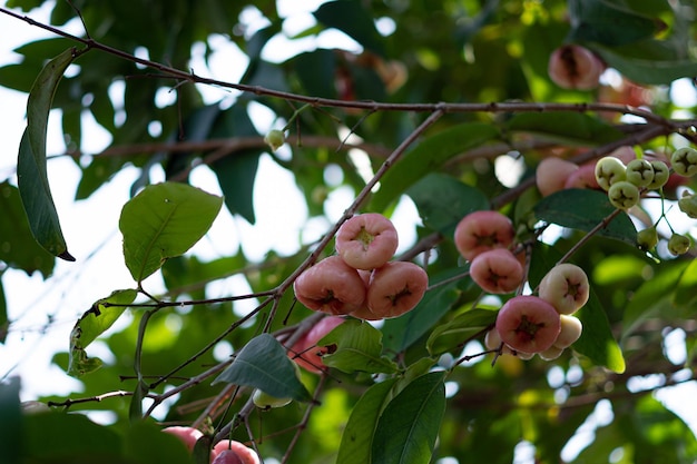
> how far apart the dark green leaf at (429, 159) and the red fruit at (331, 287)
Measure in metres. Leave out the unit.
0.262
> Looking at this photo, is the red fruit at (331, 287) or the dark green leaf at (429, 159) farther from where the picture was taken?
dark green leaf
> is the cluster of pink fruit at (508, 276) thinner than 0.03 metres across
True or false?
False.
